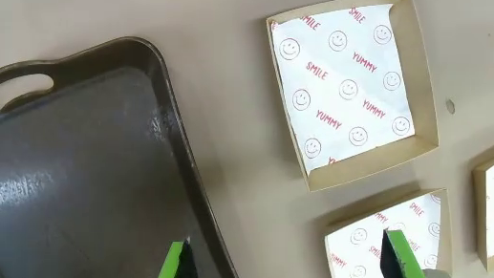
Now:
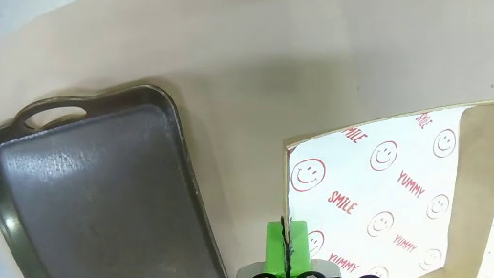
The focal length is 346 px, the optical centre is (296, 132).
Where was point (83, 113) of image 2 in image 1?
[50, 85]
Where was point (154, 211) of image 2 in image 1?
[138, 200]
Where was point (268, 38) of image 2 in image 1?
out of view
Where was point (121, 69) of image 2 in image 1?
[96, 28]
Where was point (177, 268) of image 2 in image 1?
hidden
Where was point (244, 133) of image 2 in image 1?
[242, 93]
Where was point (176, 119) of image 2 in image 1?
[162, 81]
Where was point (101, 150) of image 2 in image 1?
[71, 129]
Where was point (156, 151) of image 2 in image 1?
[138, 123]
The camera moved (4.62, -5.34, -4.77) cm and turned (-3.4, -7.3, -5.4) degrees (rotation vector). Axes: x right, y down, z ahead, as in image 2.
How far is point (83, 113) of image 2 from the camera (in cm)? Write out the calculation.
In image 1: (50, 85)
Lens distortion: too large to triangulate
Depth by eye ≈ 31.2 cm
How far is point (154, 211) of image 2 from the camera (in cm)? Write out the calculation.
In image 1: (138, 200)
Lens distortion: too large to triangulate
Depth by eye ≈ 34.0 cm
